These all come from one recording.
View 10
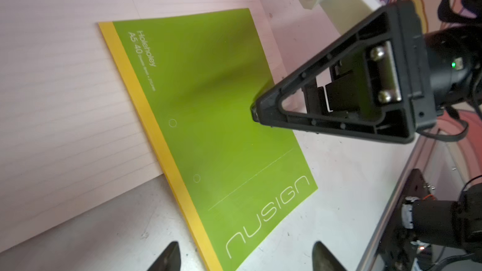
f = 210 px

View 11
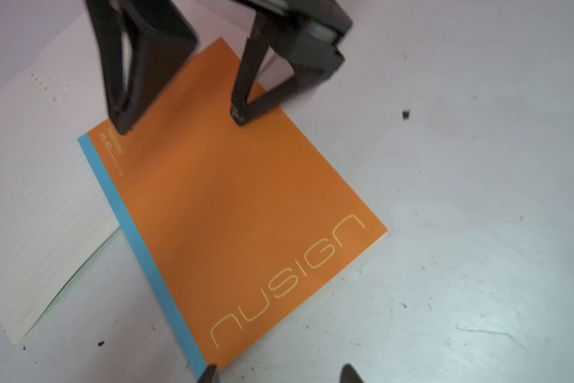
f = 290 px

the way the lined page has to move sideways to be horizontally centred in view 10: right.
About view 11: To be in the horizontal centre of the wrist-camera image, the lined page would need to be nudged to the right.
